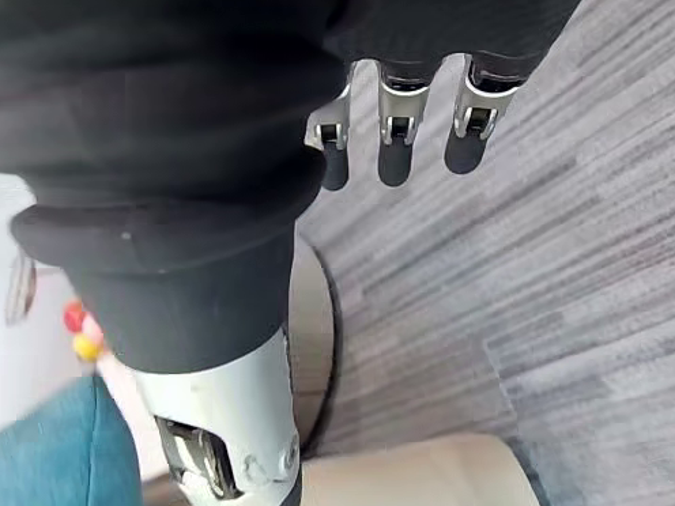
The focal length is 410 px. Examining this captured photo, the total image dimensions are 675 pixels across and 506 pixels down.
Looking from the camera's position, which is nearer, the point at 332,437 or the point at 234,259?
the point at 234,259

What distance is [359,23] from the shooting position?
0.233 feet

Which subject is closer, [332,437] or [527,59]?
[527,59]

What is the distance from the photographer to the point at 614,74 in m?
0.566

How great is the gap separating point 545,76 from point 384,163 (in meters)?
0.582

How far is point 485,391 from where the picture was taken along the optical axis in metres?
0.586

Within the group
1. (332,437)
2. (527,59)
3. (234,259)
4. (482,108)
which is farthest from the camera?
(332,437)

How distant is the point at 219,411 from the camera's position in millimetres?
66

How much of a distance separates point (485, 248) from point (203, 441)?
0.630 meters

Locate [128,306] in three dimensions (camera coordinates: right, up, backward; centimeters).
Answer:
(-2.9, -0.7, -5.7)

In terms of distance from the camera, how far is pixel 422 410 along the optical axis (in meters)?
0.643

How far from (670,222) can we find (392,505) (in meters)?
0.447

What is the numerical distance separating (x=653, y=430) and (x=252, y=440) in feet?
1.832

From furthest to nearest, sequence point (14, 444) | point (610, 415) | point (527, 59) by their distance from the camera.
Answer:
point (610, 415) → point (14, 444) → point (527, 59)

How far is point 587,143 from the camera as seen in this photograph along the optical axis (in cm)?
57.2

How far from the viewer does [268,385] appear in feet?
0.231

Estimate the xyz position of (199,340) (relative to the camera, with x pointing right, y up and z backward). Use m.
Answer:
(-0.020, -0.013, -0.060)

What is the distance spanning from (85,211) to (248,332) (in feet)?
0.092

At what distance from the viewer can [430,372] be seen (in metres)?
0.651

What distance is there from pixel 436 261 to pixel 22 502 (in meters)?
0.603

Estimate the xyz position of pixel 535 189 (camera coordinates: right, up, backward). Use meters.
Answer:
(0.290, 0.093, -0.609)

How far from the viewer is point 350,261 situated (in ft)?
2.765

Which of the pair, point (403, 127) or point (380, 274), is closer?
point (403, 127)
